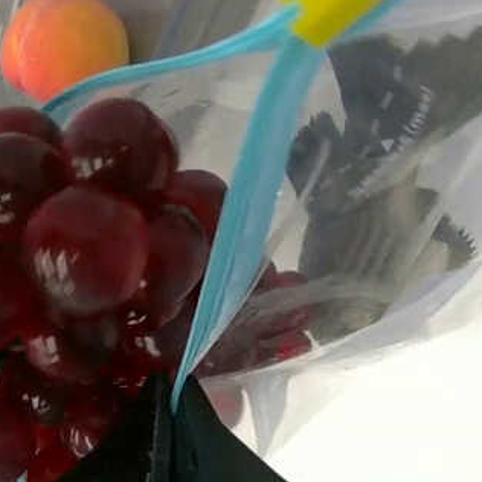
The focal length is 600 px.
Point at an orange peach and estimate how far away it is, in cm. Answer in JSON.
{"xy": [63, 43], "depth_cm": 34.9}
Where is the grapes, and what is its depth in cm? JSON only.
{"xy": [67, 257], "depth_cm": 12.7}
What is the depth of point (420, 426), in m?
0.315
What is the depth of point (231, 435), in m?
0.101
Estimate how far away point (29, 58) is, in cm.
35.2
